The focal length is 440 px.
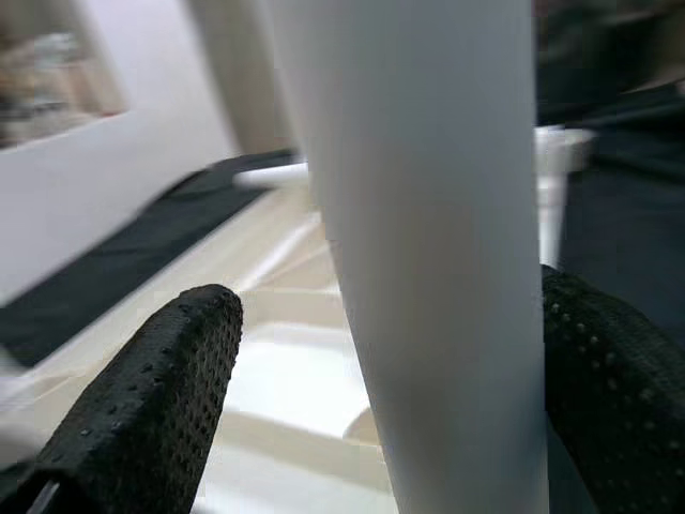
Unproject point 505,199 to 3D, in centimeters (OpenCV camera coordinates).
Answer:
(2.2, -0.8, 6.1)

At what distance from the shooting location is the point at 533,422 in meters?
0.075

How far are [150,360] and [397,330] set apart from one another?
3.8 cm

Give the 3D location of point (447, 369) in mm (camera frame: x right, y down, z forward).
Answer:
(16, 17, 68)

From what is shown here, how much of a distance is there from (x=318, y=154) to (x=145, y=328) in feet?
0.146

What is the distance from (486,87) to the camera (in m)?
0.057

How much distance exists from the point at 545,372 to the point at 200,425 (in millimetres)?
60

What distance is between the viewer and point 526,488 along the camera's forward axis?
0.270 ft

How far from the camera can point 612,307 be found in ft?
0.238

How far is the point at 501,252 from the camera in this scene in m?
0.063

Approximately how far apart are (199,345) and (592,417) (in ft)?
0.214

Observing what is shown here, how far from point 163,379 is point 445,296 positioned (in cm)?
4.3

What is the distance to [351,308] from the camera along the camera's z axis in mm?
76

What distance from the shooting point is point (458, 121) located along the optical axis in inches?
2.24

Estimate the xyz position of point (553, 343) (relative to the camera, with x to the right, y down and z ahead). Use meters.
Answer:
(0.035, 0.014, 0.074)

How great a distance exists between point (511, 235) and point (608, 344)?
2.5 cm

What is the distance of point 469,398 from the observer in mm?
70

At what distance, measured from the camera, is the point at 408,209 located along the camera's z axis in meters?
0.061
